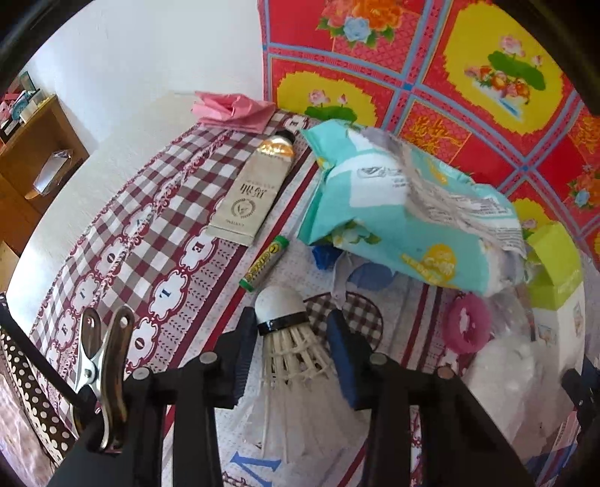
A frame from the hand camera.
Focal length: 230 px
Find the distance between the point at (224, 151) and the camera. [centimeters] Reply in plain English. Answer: The point at (224, 151) sits 18.4 cm from the camera.
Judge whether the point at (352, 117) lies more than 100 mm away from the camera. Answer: Yes.
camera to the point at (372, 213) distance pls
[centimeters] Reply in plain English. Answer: The depth of the point at (372, 213) is 10.4 cm.
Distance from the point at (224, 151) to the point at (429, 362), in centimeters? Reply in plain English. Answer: Measured point to point, the point at (429, 362) and the point at (224, 151) are 23.2 cm apart.
